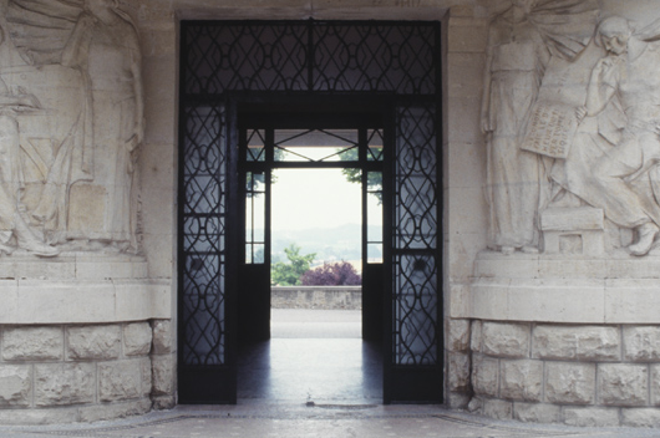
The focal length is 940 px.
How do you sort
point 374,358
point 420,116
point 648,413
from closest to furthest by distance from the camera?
point 648,413
point 420,116
point 374,358

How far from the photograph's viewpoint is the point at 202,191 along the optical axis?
9.34 meters

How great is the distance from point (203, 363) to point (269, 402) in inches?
29.6

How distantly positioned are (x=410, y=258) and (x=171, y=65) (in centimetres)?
300

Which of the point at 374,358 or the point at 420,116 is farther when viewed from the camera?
the point at 374,358

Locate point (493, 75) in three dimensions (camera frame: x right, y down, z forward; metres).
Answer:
(1.50, -1.32, 8.60)

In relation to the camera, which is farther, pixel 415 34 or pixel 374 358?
pixel 374 358

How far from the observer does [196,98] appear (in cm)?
934

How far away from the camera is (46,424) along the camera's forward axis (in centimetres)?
806

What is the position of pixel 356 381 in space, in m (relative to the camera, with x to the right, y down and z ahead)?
(0.30, 1.81, 10.54)

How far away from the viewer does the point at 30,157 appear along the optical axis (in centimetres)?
823

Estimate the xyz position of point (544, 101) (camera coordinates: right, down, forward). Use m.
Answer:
(1.91, -1.05, 8.34)

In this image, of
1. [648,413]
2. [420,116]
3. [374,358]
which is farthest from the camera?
[374,358]

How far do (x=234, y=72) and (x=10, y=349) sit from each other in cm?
339

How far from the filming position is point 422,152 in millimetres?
9397

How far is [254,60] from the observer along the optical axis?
9647mm

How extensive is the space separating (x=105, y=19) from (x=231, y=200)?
6.80ft

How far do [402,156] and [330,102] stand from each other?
0.90m

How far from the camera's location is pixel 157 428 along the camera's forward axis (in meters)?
7.99

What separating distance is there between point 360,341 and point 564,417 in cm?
690

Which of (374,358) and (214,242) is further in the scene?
(374,358)

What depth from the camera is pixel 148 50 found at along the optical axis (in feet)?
29.7

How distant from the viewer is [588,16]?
829 cm
